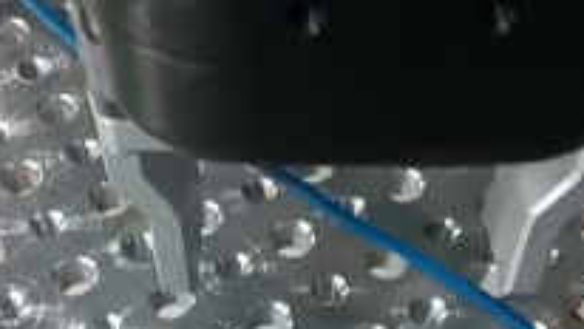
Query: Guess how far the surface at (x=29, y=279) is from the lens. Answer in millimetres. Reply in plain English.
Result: That's 171 mm.
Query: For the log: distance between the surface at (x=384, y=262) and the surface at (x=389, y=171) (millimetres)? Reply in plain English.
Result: About 23 mm, straight-line.
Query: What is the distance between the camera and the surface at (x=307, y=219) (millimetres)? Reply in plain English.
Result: It's 182 mm away.
